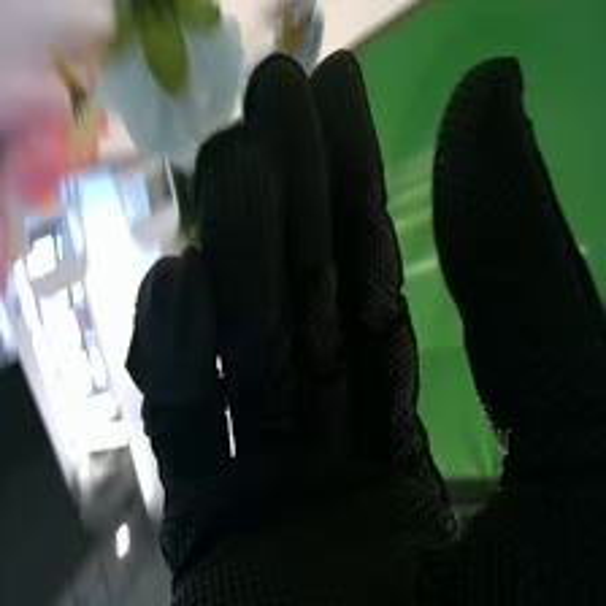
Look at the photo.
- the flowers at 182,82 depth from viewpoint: 104mm.
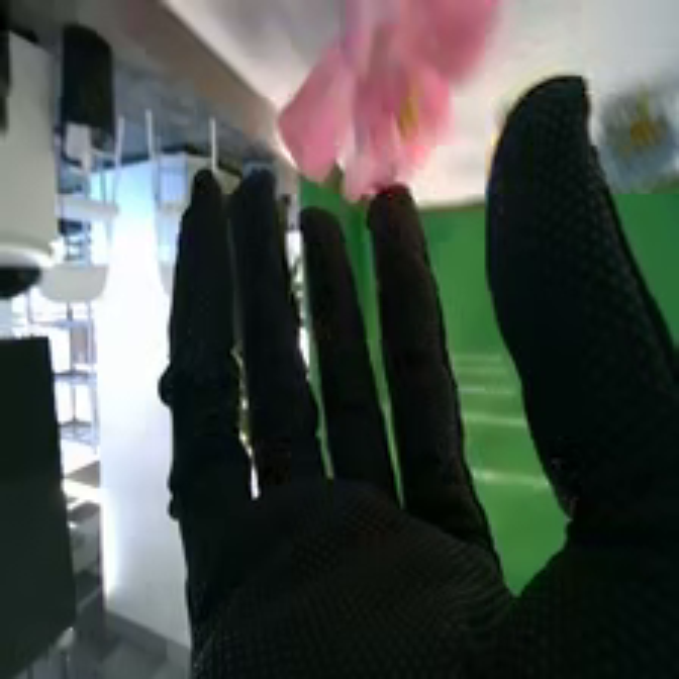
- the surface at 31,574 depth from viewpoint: 629mm.
